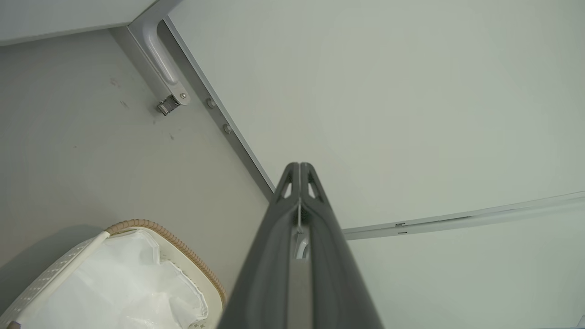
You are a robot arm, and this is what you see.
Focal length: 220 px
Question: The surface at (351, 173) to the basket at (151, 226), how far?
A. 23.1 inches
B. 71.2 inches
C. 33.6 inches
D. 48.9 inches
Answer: A

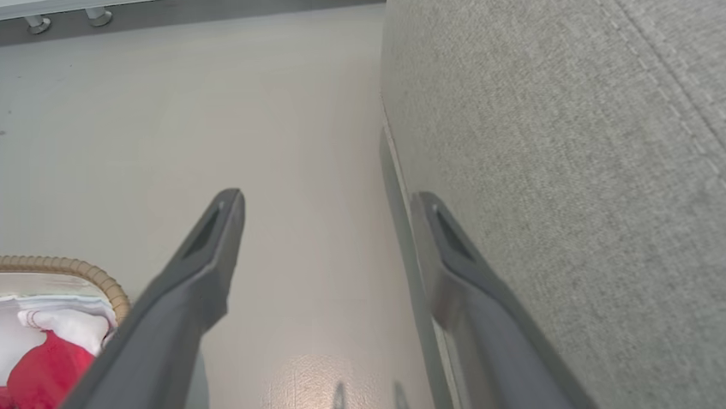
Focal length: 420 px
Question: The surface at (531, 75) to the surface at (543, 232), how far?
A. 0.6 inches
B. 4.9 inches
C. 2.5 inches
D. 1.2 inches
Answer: C

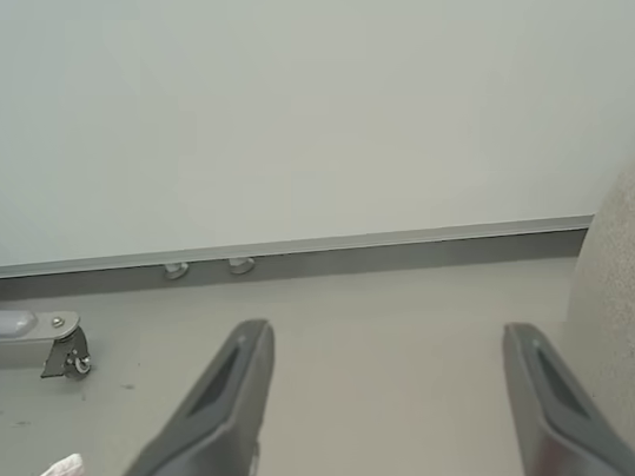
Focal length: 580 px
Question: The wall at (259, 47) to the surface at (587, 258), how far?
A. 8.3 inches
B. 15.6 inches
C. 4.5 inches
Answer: B

